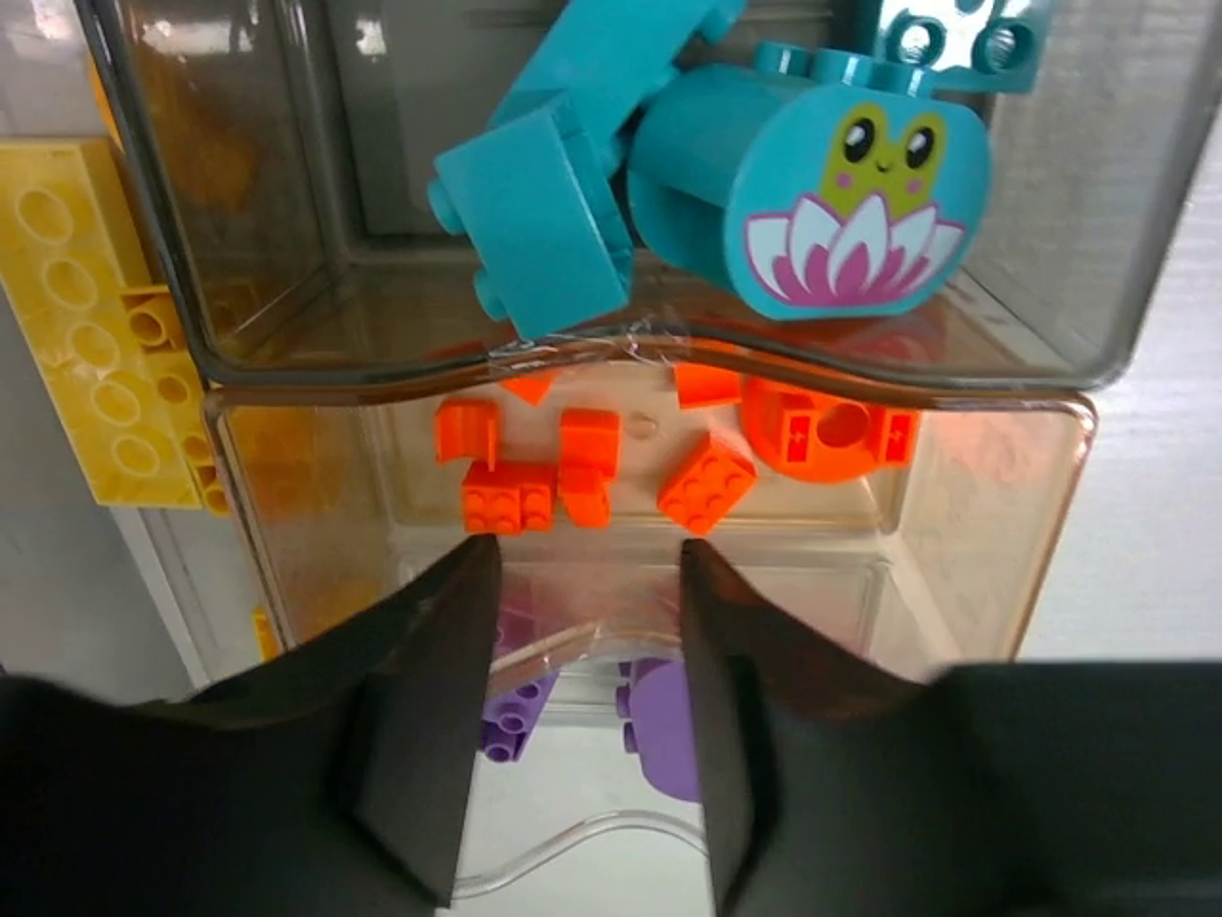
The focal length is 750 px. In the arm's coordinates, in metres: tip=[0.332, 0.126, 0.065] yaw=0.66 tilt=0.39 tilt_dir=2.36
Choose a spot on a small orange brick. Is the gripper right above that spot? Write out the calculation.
Small orange brick: at (715, 476)
Where the gripper would land: (606, 428)
Error right in the picture ≈ 0.029 m
Error up in the picture ≈ -0.011 m
Picture right, in the arm's axes = (cos(yaw), sin(yaw)) = (cos(0.66), sin(0.66)) = (0.790, 0.613)
Picture up, in the arm's axes = (-sin(yaw), cos(yaw)) = (-0.613, 0.790)
Move = error right * picture right + error up * picture up = 0.029 * (0.790, 0.613) + (-0.011) * (-0.613, 0.790) = (0.030, 0.009) m
Goal = tip + move = (0.332, 0.126) + (0.030, 0.009) = (0.362, 0.135) m
Distance to move = sqrt(0.030^2 + 0.009^2) = 0.031 m
Lined up (within 0.02 m)? 0.031 >= 0.02, so no
